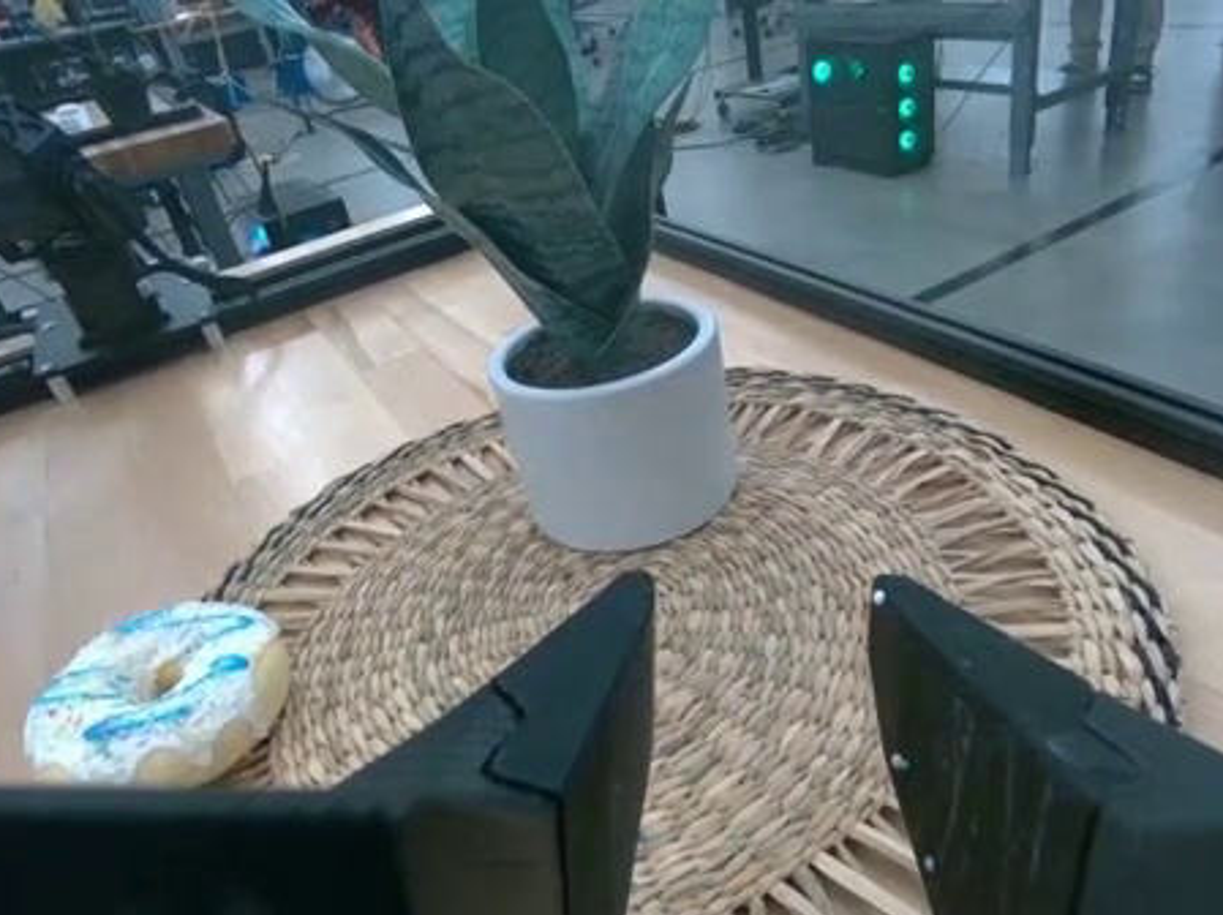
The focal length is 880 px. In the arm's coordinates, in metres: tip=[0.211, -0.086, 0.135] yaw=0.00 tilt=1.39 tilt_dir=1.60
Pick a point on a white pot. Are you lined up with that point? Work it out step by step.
White pot: at (622, 445)
Spot straight below the gripper: below the image
Offset right in the image ≈ -0.048 m
Offset up in the image ≈ 0.215 m
Image right, in the arm's axes = (cos(yaw), sin(yaw)) = (cos(0.00), sin(0.00)) = (1.000, 0.000)
Image up, in the arm's axes = (-sin(yaw), cos(yaw)) = (0.000, 1.000)
Move = offset right × image right + offset up × image up = -0.048 × (1.000, 0.000) + 0.215 × (0.000, 1.000) = (-0.048, 0.215) m
Target = tip + move = (0.211, -0.086) + (-0.048, 0.215) = (0.163, 0.129) m
Length of the move = √((-0.048)² + 0.215²) = 0.220 m
Lined up (within 0.02 m)? 0.220 ≥ 0.02, so no
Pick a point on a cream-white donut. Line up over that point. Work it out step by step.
Cream-white donut: at (164, 698)
Spot straight below the gripper: below the image
Offset right in the image ≈ -0.207 m
Offset up in the image ≈ 0.130 m
Image right, in the arm's axes = (cos(yaw), sin(yaw)) = (cos(0.00), sin(0.00)) = (1.000, 0.000)
Image up, in the arm's axes = (-sin(yaw), cos(yaw)) = (0.000, 1.000)
Move = offset right × image right + offset up × image up = -0.207 × (1.000, 0.000) + 0.130 × (0.000, 1.000) = (-0.207, 0.130) m
Target = tip + move = (0.211, -0.086) + (-0.207, 0.130) = (0.004, 0.044) m
Length of the move = √((-0.207)² + 0.130²) = 0.244 m
Lined up to begin with (within 0.02 m)? 0.244 ≥ 0.02, so no
